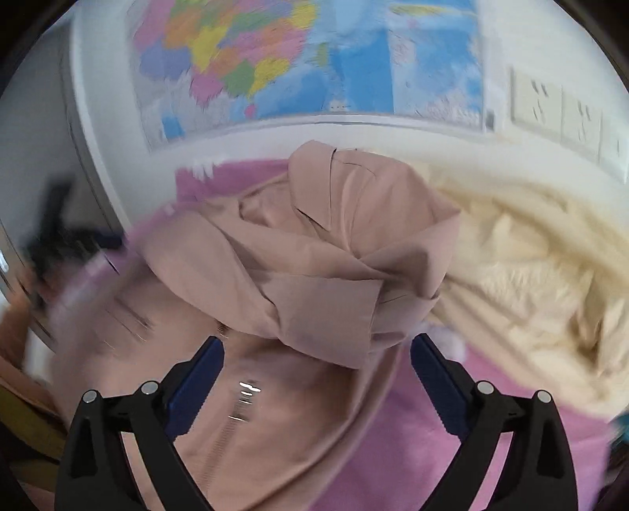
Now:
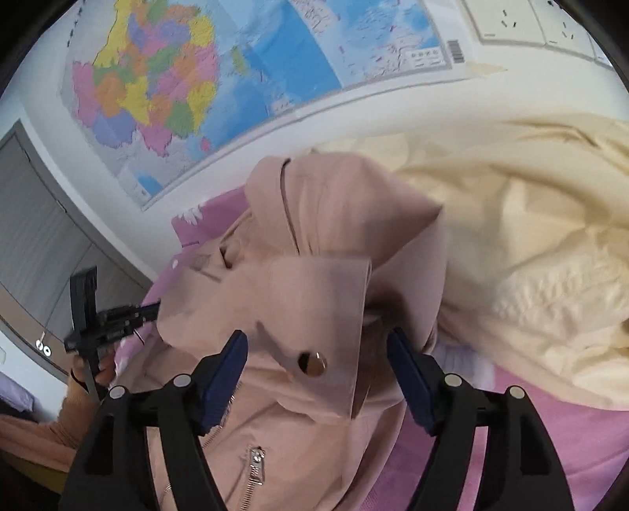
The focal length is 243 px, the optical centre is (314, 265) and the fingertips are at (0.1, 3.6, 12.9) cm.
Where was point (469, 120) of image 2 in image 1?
[479, 172]
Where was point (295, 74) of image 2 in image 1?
[362, 87]
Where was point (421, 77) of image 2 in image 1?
[457, 130]
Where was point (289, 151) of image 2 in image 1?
[333, 144]
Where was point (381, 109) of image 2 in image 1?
[416, 140]
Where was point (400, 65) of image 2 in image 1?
[445, 115]
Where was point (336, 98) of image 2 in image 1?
[385, 119]
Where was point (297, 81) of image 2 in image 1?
[360, 93]
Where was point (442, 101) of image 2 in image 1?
[464, 152]
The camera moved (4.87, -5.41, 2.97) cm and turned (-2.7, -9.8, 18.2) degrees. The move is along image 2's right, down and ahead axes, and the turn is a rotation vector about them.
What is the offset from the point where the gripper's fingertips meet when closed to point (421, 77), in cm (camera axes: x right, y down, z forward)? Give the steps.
Same point in image 1: (457, 130)
Lens distortion: too large to triangulate
Depth by eye ≈ 16.2 cm
Right of the camera ≈ 10.2 cm
Down from the camera ≈ -18.0 cm
Offset = (right, down, depth) - fingertips = (10.2, -18.0, 16.2) - (0.1, 3.6, 12.9) = (10.1, -21.6, 3.3) cm
Between the fingers? no
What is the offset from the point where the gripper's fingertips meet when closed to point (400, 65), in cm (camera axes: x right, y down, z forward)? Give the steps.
Same point in image 1: (445, 115)
Lens distortion: too large to triangulate
Depth by eye ≈ 16.1 cm
Right of the camera ≈ 8.2 cm
Down from the camera ≈ -19.2 cm
Offset = (right, down, depth) - fingertips = (8.2, -19.2, 16.1) - (0.1, 3.6, 12.9) = (8.1, -22.8, 3.2) cm
Between the fingers? no
